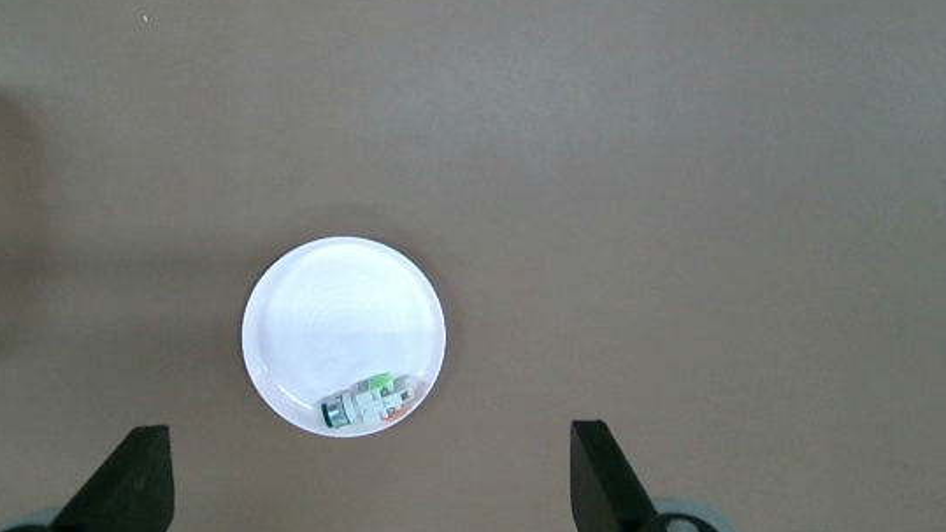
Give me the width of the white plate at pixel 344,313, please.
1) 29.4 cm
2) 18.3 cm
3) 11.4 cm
2)
